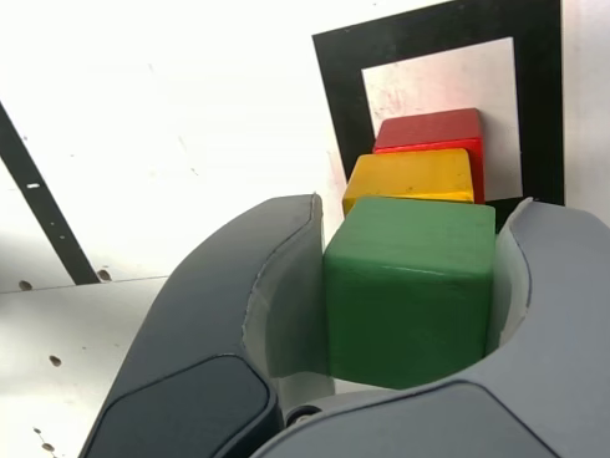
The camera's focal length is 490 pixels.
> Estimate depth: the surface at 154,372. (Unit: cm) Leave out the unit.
7.4
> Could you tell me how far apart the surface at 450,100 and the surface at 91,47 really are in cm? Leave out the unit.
16.7
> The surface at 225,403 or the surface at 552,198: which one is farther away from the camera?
surface at 552,198
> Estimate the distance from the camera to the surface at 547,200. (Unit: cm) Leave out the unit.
21.8
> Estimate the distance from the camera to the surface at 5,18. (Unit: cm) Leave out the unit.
23.7
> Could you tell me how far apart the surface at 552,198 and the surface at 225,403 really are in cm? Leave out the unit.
19.8
